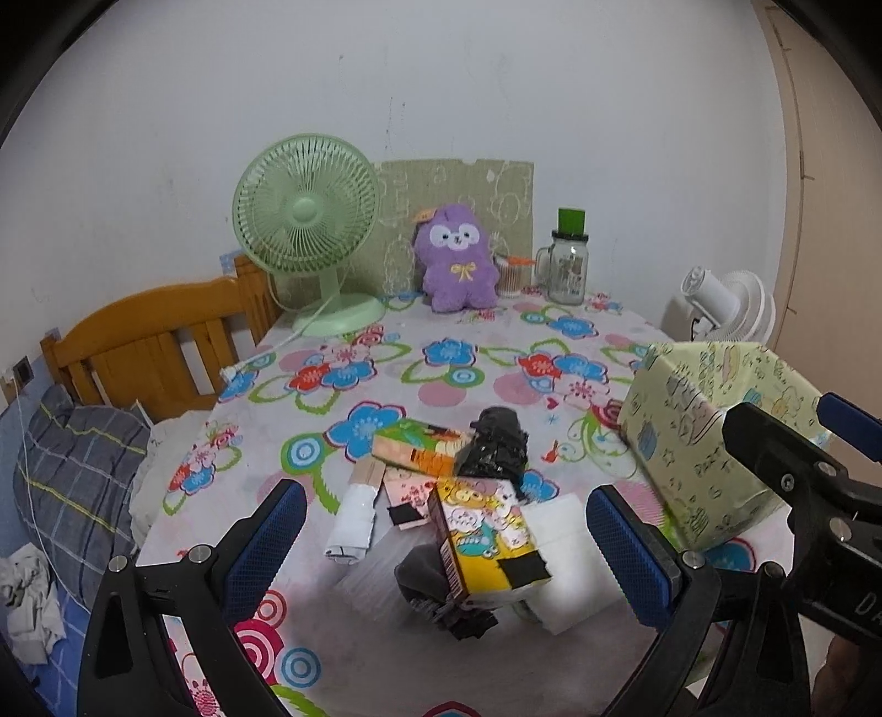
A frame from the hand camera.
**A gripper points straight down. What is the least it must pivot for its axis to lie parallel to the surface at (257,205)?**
1 deg

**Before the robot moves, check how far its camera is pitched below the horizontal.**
29 deg

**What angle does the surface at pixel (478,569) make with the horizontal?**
17 deg

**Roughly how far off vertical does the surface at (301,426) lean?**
90 deg

